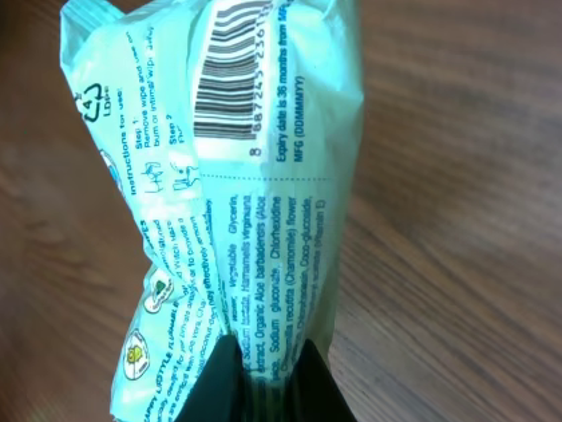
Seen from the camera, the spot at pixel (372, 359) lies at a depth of 25 cm.
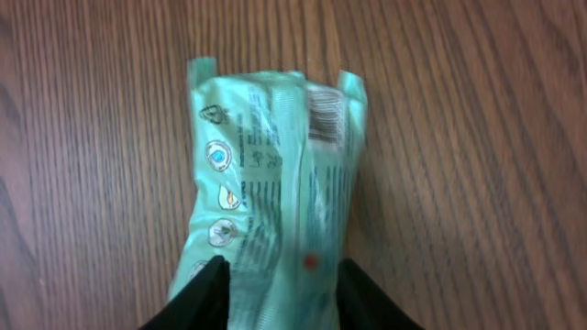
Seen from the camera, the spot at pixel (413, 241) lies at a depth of 15 cm.
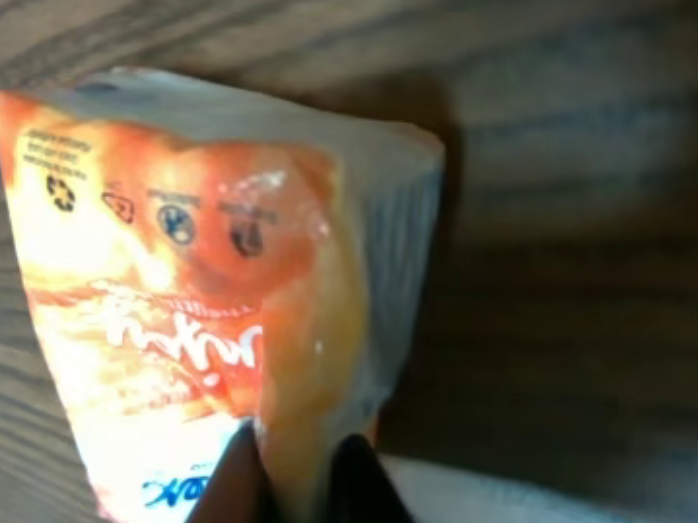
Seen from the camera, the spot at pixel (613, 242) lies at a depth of 7 cm.
